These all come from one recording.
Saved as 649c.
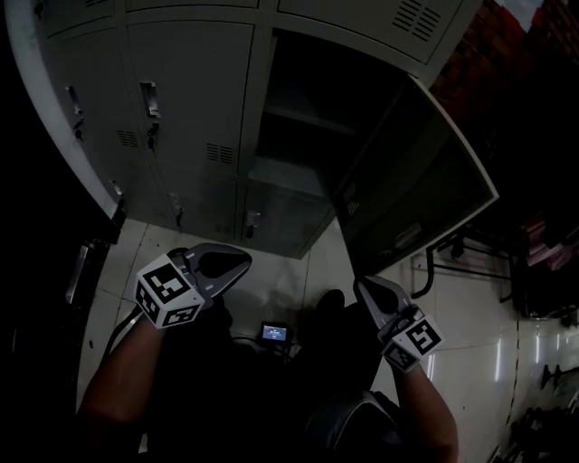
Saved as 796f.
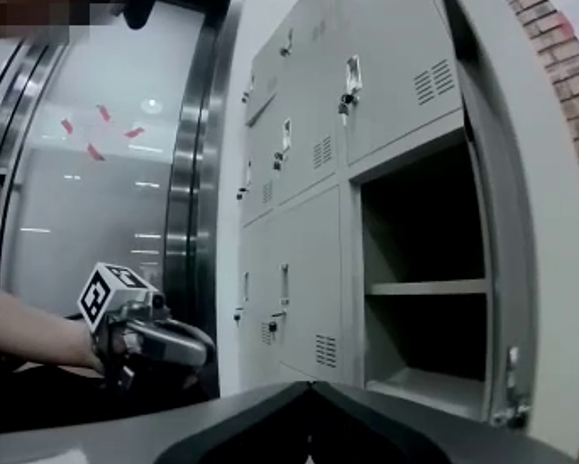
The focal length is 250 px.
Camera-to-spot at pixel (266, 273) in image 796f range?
Roughly 785 millimetres

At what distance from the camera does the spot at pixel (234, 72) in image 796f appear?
Roughly 1217 millimetres

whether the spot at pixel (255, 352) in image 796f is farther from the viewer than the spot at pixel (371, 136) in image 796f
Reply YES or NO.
YES

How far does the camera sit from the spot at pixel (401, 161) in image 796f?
Roughly 423 millimetres

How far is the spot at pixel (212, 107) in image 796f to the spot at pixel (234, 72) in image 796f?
Roughly 264 millimetres

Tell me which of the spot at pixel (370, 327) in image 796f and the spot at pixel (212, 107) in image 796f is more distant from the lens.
The spot at pixel (212, 107) in image 796f

